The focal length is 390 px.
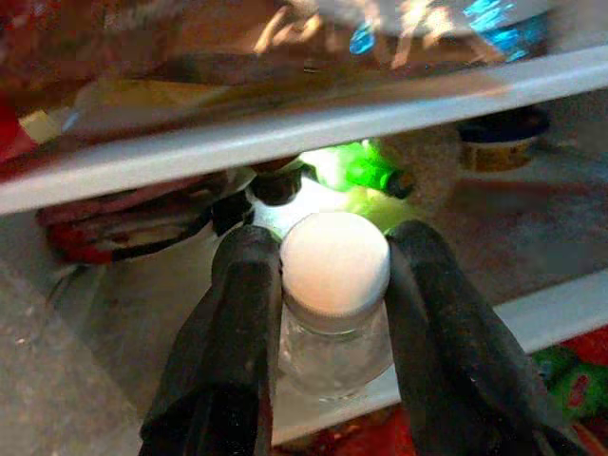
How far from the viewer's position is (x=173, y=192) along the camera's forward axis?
1.272 ft

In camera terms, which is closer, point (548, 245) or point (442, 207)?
point (548, 245)

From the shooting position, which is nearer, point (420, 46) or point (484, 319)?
point (484, 319)

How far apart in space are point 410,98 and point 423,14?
21mm

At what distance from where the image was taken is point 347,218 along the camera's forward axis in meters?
0.09

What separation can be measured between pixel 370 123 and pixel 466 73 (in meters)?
0.03

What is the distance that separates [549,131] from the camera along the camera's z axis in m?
0.47

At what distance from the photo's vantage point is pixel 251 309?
6.7 cm

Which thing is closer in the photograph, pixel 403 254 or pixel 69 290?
pixel 403 254

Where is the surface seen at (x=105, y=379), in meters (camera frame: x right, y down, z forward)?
(-0.079, 0.060, 0.150)

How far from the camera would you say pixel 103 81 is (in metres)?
0.09

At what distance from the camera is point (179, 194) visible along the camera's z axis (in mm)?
389

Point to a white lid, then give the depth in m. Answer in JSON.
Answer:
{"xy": [333, 275], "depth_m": 0.087}

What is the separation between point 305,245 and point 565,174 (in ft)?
1.43

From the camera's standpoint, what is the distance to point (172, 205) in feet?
1.27

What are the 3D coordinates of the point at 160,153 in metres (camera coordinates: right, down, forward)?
(-0.038, -0.019, 0.098)

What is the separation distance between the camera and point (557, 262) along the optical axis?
307 millimetres

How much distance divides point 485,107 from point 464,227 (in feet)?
0.89
